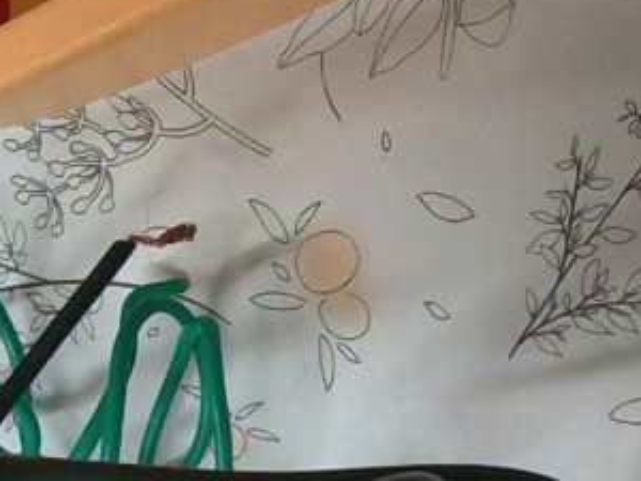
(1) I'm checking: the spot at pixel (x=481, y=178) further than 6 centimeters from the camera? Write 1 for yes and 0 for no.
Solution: 1
